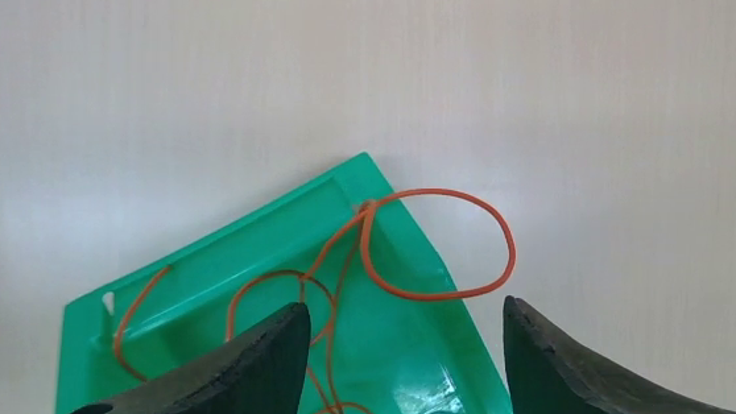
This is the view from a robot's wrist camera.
In 3D, how far are the fingertips from the green plastic bin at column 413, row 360?
Answer:
8.9 cm
